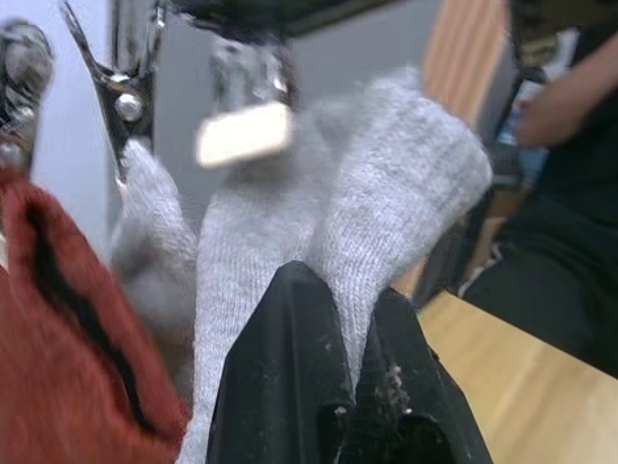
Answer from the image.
Point (187, 237) lies at roughly 4.7 in from the camera.
The estimated depth of point (583, 266) from the camera is 35.6 in.
Measured from the camera, point (425, 105) is 3.9 in away.
Seen from the camera, point (309, 410) lies at a depth of 2.3 in.
The depth of point (292, 384) is 2.4 in.
In camera coordinates, point (280, 121) has a depth of 4.9 in.
